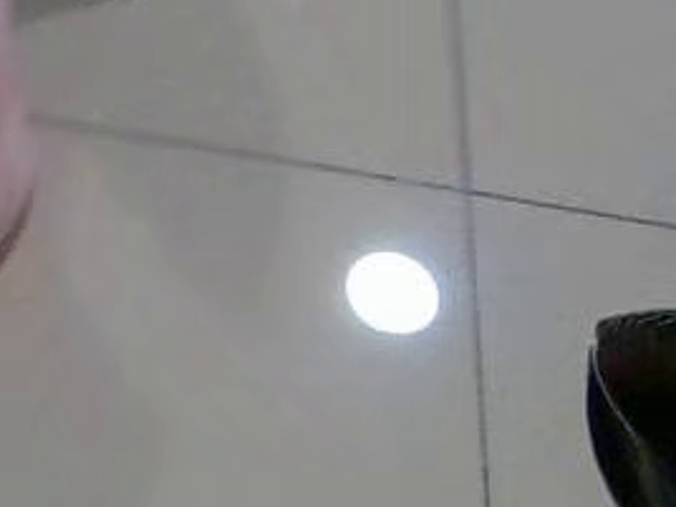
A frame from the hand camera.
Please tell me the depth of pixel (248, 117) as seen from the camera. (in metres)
approx. 0.766 m
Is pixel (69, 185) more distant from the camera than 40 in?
no
